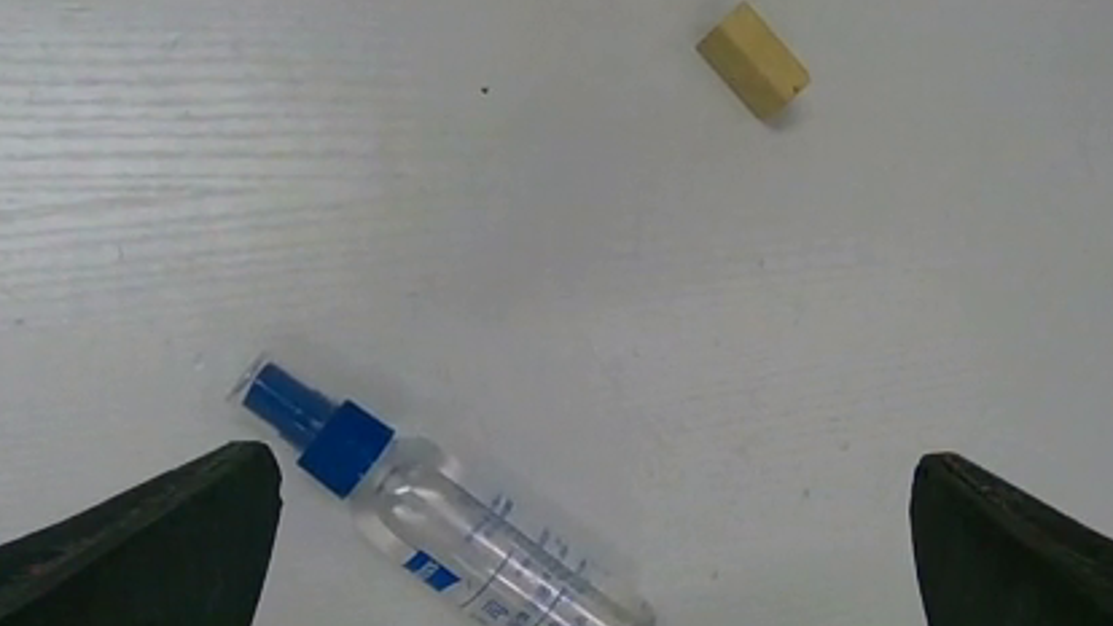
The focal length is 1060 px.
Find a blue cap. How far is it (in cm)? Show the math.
Location: (342, 441)
Endpoints: (251, 377), (369, 465)
Span in pixels = √((369 - 251)² + (465 - 377)²) = 147 px
Physical span ≈ 3.8 cm
Depth = focal length · physical span / span in pixels = 1060 · 3.8 / 147 = 27.4 cm
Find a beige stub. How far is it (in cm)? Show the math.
Location: (740, 49)
Endpoints: (721, 24), (790, 103)
Span in pixels = √((790 - 721)² + (103 - 24)²) = 105 px
Physical span ≈ 3.1 cm
Depth = focal length · physical span / span in pixels = 1060 · 3.1 / 105 = 31.3 cm
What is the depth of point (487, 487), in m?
0.305
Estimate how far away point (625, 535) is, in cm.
31.6
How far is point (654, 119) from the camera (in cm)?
32.6
